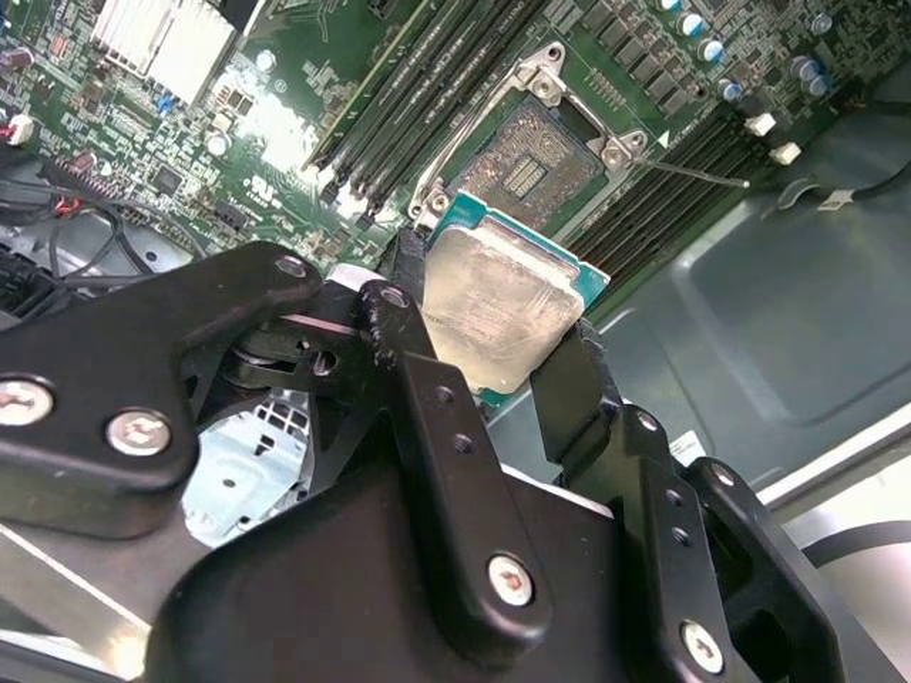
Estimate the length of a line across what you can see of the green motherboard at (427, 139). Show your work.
Real span ≈ 36.4 cm
Endpoints: (30, 139), (810, 139)
Span in pixels = 810 - 30 = 780 px
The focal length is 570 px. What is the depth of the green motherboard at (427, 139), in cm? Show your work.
Depth = focal length * real span / span in pixels = 570 * 36.4 / 780 = 26.6 cm
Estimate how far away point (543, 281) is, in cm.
14.5
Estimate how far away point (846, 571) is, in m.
0.31
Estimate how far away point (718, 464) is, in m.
0.12
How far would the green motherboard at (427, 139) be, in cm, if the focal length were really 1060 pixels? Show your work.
Depth = focal length * real span / span in pixels = 1060 * 36.4 / 780 = 49.5 cm
